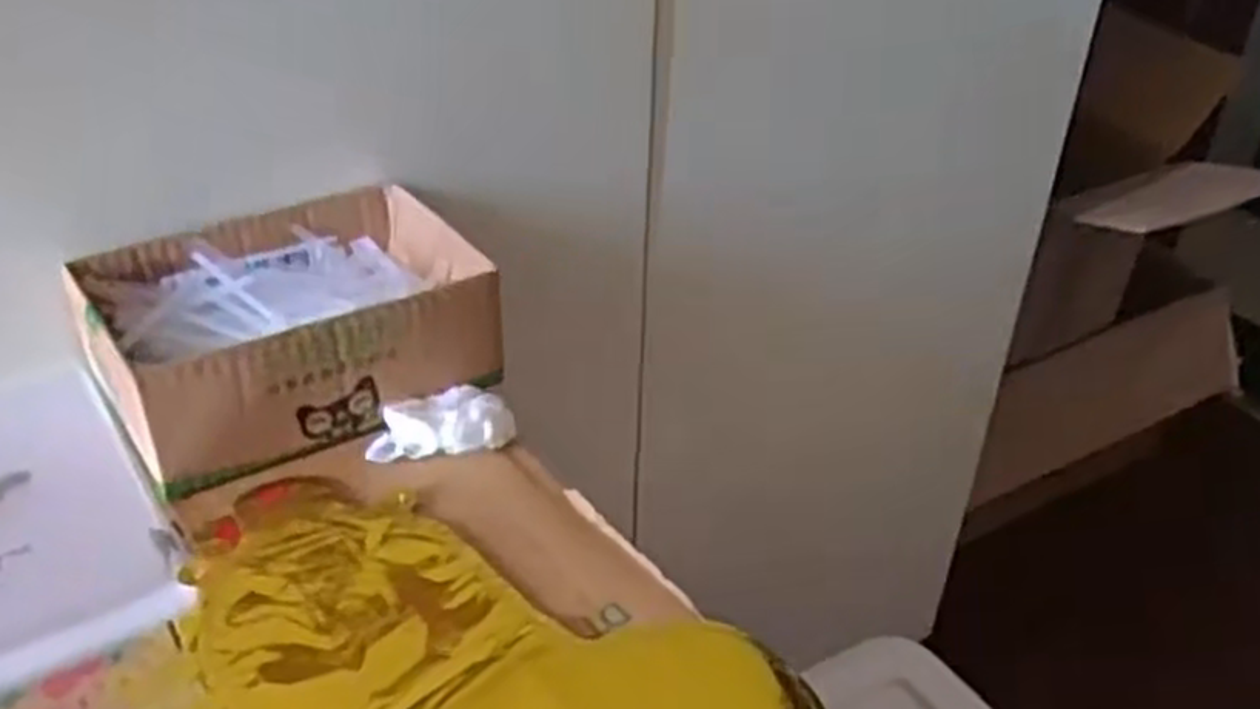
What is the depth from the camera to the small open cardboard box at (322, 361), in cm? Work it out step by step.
Edges: (108, 391), (492, 261)
Real span across the view ≈ 21.0 cm
Span in pixels = sqrt((492 - 108)^2 + (391 - 261)^2) = 405 px
Focal length ≈ 1120 px
Depth = focal length * real span / span in pixels = 1120 * 21.0 / 405 = 58.1 cm
